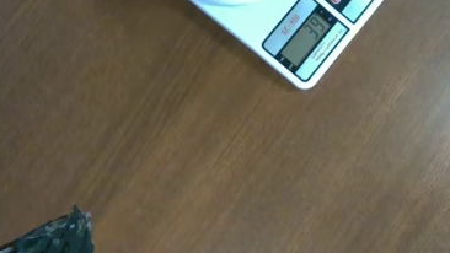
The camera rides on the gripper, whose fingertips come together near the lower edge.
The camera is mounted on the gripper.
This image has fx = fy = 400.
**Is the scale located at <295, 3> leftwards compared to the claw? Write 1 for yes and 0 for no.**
0

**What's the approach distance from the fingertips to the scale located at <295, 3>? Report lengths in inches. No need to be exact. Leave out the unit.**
12

